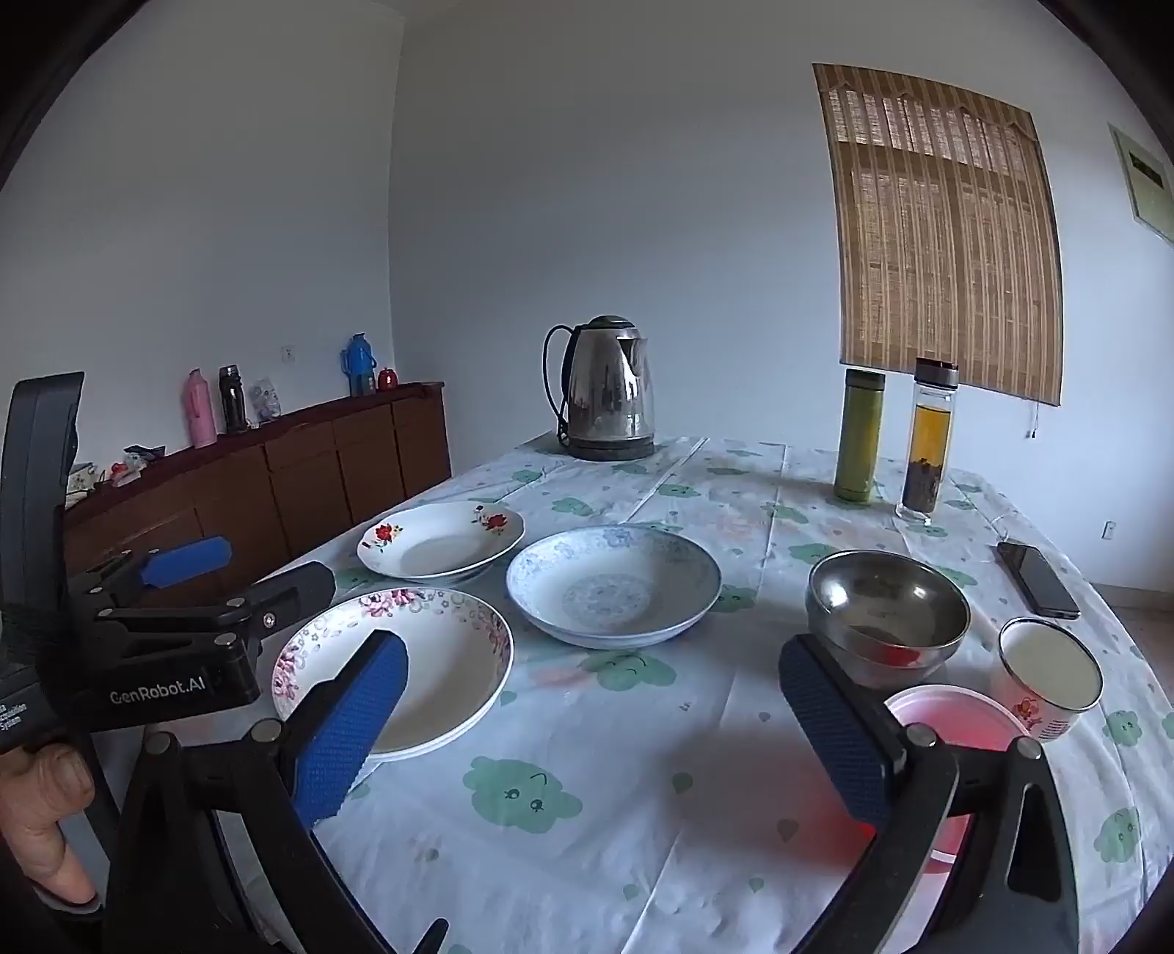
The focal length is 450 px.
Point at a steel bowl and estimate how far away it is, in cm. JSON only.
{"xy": [886, 614], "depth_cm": 30.3}
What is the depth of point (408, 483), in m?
2.500
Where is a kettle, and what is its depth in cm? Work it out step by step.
Pixel: (605, 359)
Endpoints: (590, 322), (607, 460)
Span in pixels = sqrt((607 - 590)^2 + (460 - 322)^2) = 139 px
Physical span ≈ 25.0 cm
Depth = focal length * physical span / span in pixels = 450 * 25.0 / 139 = 80.9 cm
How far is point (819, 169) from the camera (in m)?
1.361
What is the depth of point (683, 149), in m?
1.549
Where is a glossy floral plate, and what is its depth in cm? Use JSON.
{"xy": [442, 544], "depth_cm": 48.5}
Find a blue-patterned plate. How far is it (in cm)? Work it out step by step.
Pixel: (596, 588)
Endpoints: (507, 586), (720, 586)
Span in pixels = 720 - 507 = 213 px
Physical span ≈ 17.8 cm
Depth = focal length * physical span / span in pixels = 450 * 17.8 / 213 = 37.6 cm
